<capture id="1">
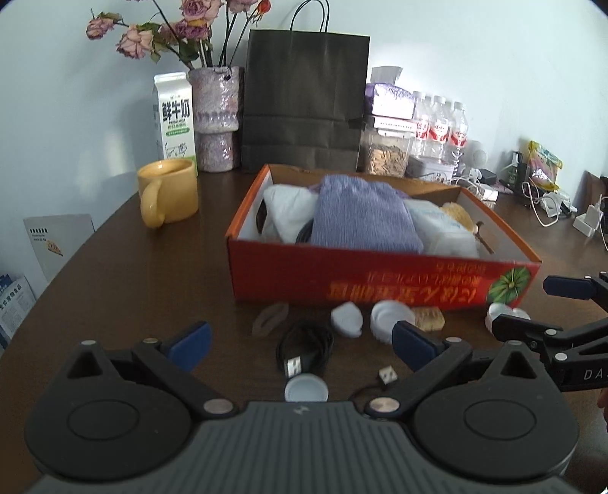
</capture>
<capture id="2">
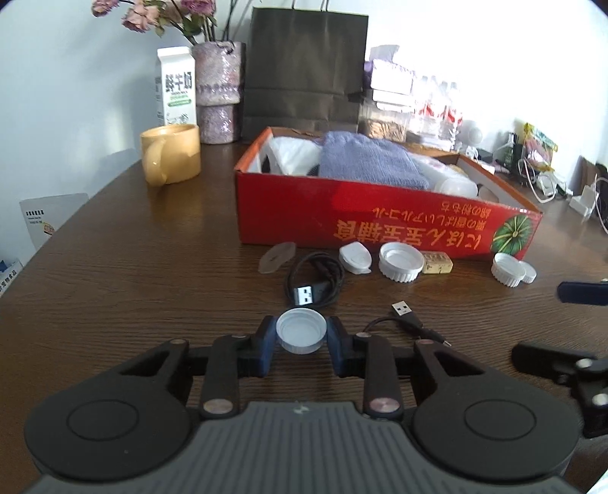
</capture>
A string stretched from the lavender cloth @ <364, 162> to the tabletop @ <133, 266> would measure 24 cm.
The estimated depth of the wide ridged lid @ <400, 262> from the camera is 24 cm.
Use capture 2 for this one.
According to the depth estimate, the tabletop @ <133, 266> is 23 cm from the camera.
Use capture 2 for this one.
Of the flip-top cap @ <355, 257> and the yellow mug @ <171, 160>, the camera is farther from the yellow mug.
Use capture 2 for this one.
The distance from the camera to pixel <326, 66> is 51 cm.
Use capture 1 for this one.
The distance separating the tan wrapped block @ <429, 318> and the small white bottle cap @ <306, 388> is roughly 14 cm.
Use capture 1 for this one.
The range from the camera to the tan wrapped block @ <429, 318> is 24 cm.
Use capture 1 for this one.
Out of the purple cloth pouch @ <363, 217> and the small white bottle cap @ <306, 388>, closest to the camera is the small white bottle cap.
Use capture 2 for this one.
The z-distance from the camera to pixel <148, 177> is 33 cm.
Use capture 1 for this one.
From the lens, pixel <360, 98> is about 52 cm away.
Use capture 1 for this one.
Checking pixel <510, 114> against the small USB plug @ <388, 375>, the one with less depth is the small USB plug @ <388, 375>.
